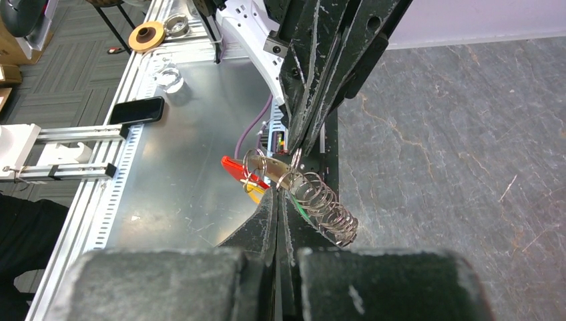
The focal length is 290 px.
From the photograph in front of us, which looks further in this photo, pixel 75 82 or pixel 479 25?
pixel 75 82

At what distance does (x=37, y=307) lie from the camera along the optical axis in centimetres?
58.0

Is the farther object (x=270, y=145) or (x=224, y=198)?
(x=270, y=145)

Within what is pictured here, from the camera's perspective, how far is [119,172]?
692 mm

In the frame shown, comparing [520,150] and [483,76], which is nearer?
[520,150]

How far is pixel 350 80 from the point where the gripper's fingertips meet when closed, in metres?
0.110

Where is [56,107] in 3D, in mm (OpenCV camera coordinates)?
(-1610, -384, 2033)

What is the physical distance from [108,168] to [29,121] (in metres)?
1.943

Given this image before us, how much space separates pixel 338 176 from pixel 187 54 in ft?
1.890

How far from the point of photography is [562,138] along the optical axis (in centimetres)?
55.6

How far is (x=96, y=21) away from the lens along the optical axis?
2.441m

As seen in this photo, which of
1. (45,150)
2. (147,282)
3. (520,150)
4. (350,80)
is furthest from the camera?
(45,150)

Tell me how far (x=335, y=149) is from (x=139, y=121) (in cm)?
50.2

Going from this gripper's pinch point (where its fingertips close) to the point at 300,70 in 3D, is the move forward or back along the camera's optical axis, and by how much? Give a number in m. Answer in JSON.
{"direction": "forward", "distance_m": 0.040}

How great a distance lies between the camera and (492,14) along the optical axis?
0.684m

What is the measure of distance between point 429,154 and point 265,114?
37.2 cm

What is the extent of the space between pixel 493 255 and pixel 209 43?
2.774 feet

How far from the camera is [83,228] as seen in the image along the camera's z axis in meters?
0.642

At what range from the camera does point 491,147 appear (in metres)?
0.571

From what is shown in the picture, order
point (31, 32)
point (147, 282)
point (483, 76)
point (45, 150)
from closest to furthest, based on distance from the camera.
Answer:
point (147, 282) < point (31, 32) < point (483, 76) < point (45, 150)

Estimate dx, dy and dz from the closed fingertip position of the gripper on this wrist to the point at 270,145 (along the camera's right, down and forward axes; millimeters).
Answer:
(-24, -54, 513)

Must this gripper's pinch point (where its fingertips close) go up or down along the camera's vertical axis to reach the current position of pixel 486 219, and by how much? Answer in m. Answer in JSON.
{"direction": "down", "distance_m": 0.088}

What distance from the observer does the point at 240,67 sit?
780mm

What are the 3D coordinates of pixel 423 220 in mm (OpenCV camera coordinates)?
(263, 110, 532)

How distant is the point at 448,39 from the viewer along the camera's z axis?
2.315ft

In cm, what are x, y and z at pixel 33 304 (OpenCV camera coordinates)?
(-50.7, 29.3, 58.4)

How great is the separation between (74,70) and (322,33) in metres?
2.668
